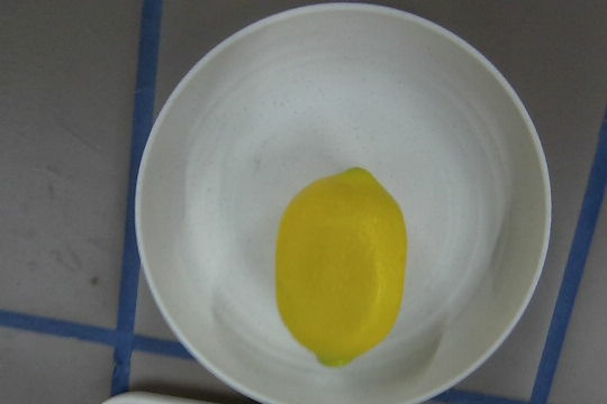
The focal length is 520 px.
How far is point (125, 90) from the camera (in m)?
0.262
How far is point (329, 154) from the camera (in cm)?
26.3
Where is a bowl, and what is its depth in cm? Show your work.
Position in the image: (322, 90)
Edges: (136, 210), (550, 210)
Span in pixels = 550 − 136 = 414 px
Actual span ≈ 19.8 cm
Depth = focal length × actual span / span in pixels = 520 × 19.8 / 414 = 24.9 cm
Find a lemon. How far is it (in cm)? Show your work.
Position in the image: (342, 229)
Edges: (341, 173), (341, 365)
Span in pixels = 365 − 173 = 192 px
Actual span ≈ 8.7 cm
Depth = focal length × actual span / span in pixels = 520 × 8.7 / 192 = 23.6 cm
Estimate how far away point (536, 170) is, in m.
0.245
